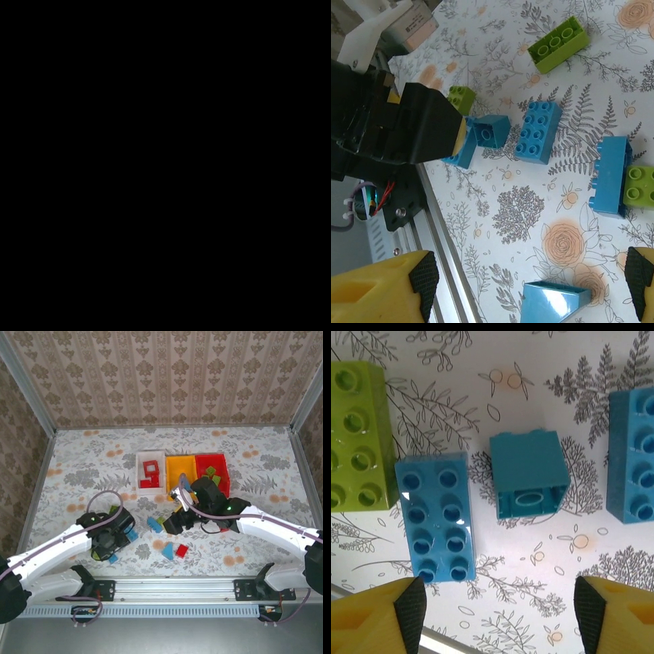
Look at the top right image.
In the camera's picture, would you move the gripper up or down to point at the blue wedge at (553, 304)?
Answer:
down
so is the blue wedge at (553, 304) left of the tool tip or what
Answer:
no
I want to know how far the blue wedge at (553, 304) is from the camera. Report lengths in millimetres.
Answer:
198 mm
